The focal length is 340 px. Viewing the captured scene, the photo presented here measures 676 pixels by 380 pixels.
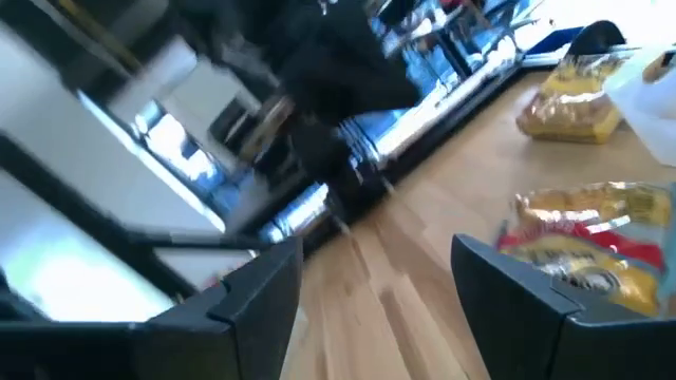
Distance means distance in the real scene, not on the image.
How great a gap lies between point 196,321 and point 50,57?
11.834ft

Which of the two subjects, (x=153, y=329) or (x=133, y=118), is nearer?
(x=153, y=329)

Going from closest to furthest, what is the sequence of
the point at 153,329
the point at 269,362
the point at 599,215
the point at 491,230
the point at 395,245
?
the point at 153,329 → the point at 269,362 → the point at 599,215 → the point at 491,230 → the point at 395,245

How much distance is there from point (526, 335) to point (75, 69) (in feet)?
11.687

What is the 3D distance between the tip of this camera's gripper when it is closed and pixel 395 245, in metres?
0.372

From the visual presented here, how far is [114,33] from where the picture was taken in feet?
8.752

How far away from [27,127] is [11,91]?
0.272 m

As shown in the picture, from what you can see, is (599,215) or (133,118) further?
(133,118)

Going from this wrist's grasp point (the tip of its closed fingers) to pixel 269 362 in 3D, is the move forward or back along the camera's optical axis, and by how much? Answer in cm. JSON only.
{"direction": "back", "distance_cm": 3.0}

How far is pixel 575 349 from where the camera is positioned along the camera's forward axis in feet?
0.181

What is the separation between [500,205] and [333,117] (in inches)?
9.83

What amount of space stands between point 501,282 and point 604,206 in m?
0.245

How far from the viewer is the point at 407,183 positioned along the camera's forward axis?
1.942 ft

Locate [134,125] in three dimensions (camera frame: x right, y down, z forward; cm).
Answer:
(-179.0, -56.0, 289.3)

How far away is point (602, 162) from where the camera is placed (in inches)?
13.00

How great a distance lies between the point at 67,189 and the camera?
537mm

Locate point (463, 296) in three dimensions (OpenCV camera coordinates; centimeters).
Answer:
(3.2, 2.9, 9.3)

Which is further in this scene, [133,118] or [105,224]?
[133,118]

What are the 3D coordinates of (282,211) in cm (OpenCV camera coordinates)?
(-16.8, 5.6, 92.8)

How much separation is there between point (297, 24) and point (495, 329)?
207 mm

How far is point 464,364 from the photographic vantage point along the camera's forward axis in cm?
27.2

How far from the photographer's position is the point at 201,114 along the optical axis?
2817mm

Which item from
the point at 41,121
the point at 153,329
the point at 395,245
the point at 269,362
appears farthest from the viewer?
the point at 41,121

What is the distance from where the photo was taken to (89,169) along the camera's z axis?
2.803m

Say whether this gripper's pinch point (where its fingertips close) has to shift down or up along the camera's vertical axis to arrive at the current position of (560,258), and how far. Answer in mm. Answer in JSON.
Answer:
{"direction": "down", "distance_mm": 30}

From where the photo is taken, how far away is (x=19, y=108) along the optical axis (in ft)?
8.506

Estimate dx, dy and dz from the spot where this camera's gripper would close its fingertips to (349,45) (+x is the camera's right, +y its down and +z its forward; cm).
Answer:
(-0.8, -10.6, 9.6)
